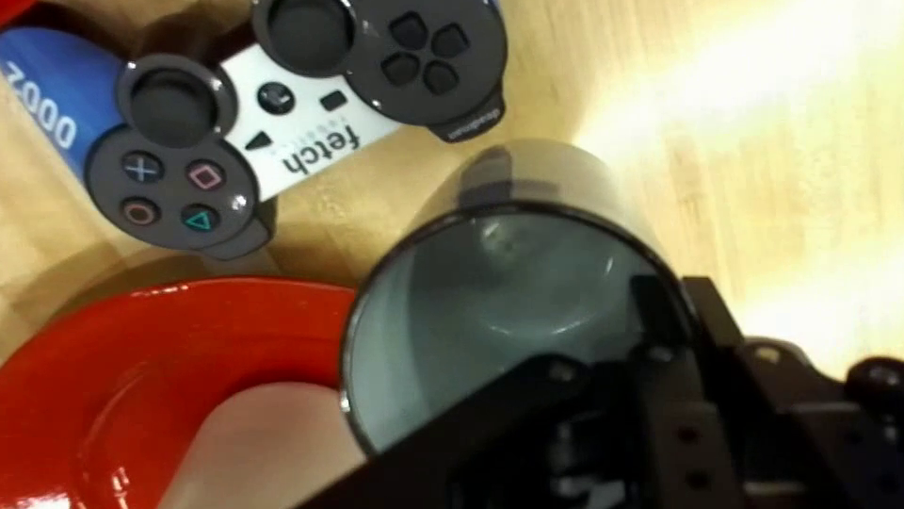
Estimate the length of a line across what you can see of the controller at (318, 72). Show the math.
Actual size ≈ 13.4 cm
Opposite edges: (60, 154), (499, 16)
Size in pixels = √((499 − 60)² + (154 − 16)²) = 460 px
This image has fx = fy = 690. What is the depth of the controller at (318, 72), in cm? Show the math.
Distance from the camera = focal length × actual size ÷ size in pixels = 690 × 13.4 ÷ 460 = 20.1 cm
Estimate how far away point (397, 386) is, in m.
0.170
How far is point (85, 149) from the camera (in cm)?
19.8
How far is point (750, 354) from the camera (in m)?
0.126
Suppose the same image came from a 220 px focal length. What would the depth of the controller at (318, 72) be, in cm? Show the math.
Distance from the camera = focal length × actual size ÷ size in pixels = 220 × 13.4 ÷ 460 = 6.4 cm
